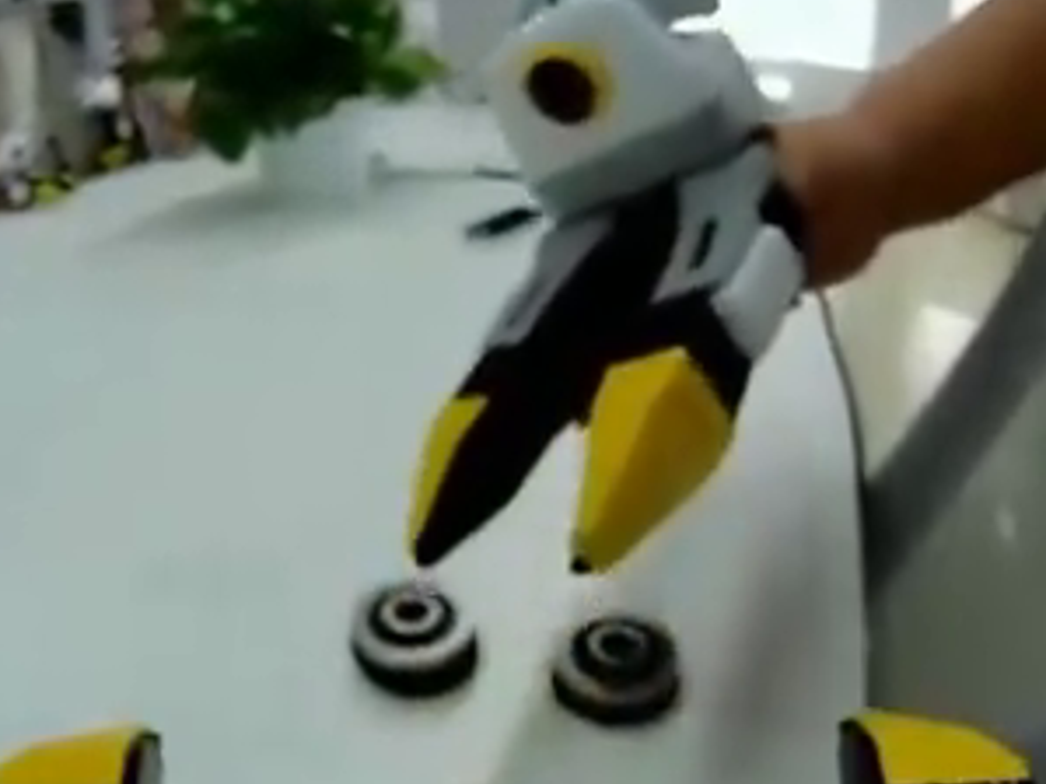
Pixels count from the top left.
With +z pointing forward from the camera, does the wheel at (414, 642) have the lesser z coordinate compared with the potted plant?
Yes
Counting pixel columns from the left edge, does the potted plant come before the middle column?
Yes
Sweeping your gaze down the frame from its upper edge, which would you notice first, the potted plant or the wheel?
The potted plant
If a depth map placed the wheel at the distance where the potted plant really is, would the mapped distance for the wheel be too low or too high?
Too high
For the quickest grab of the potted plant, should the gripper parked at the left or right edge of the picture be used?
Left
